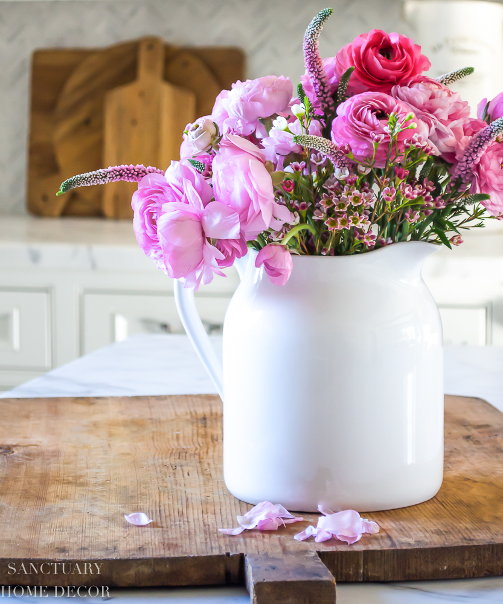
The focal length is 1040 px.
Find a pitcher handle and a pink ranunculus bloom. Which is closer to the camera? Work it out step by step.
Pitcher handle: pixel (197, 333), depth ≈ 93.1 cm
Pink ranunculus bloom: pixel (194, 236), depth ≈ 80.5 cm
Compare the depths: 80.5 < 93.1
Closer: pink ranunculus bloom
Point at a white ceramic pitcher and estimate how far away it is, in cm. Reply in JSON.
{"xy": [331, 381], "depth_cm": 85.8}
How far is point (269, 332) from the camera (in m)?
0.86
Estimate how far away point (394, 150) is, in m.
0.82
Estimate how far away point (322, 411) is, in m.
0.86
